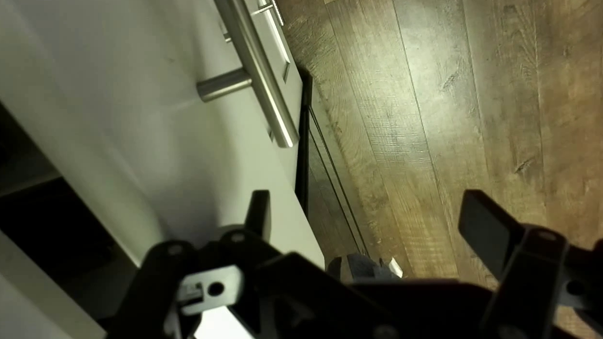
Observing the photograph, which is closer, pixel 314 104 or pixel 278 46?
pixel 278 46

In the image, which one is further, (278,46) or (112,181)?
(278,46)

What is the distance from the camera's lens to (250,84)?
0.566ft

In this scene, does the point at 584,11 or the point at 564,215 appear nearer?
the point at 584,11

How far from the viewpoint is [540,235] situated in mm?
118

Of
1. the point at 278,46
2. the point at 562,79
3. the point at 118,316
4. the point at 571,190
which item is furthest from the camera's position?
the point at 571,190

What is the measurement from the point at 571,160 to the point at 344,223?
2.559ft

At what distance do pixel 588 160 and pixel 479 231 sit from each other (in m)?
1.16

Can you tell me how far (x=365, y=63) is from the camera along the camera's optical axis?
88.8 centimetres

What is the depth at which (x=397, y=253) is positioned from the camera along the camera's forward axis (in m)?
1.21

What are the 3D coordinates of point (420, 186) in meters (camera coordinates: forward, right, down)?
(1.069, 0.360, 0.053)

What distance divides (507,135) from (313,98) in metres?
0.57

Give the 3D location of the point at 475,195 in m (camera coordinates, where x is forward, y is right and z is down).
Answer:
(0.150, 0.074, 0.011)

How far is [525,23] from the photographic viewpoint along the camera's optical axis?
0.84 meters

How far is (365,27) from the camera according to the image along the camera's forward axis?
2.774 feet

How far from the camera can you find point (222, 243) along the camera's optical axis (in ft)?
0.37

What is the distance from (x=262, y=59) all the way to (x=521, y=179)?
111.8 cm

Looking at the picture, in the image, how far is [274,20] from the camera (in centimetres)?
69.2

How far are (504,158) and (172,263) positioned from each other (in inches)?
43.78

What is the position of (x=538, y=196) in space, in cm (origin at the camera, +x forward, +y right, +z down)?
(108.5, 72.4, 8.3)

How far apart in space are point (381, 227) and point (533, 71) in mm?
602

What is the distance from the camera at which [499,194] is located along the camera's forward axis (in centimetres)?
108.2

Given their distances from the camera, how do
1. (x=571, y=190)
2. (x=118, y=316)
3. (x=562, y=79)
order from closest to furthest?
1. (x=118, y=316)
2. (x=562, y=79)
3. (x=571, y=190)
